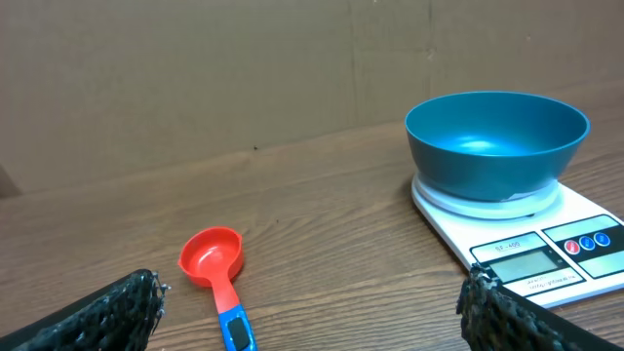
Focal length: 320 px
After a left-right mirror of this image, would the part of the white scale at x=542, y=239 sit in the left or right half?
Left
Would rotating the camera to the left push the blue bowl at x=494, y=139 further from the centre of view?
Yes
